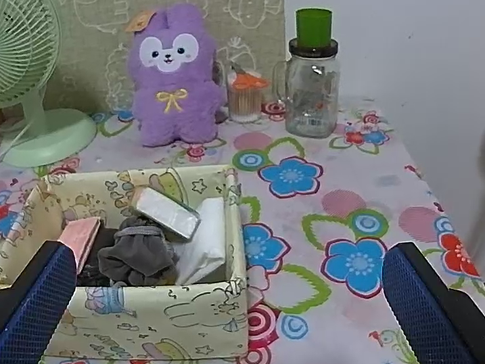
width (the purple plush toy near (x=172, y=78))	4.8 inches
range to the pale yellow fabric box near (x=157, y=311)	10.5 inches
3D distance between the purple plush toy near (x=172, y=78) and the pale yellow fabric box near (x=157, y=311)	15.7 inches
